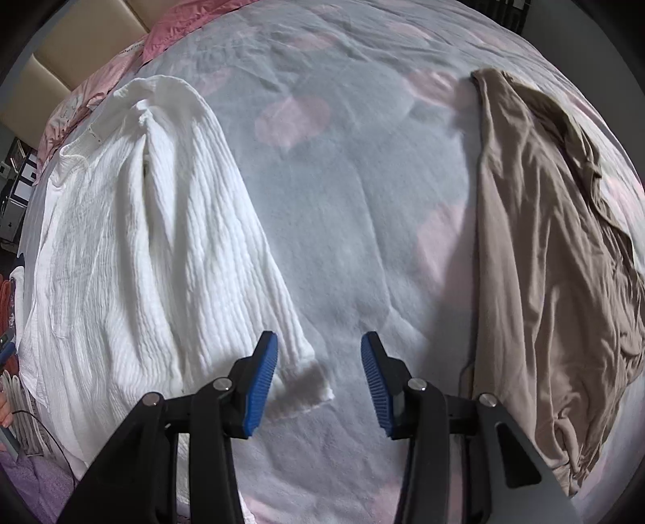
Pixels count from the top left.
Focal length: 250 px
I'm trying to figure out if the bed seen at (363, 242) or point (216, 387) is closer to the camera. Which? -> point (216, 387)
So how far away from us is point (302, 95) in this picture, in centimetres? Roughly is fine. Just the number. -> 22
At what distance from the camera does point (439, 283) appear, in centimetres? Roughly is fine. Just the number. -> 15
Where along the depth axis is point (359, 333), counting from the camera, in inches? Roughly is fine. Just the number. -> 6
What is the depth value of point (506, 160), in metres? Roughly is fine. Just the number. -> 0.14
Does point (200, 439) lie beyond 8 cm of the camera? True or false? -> False
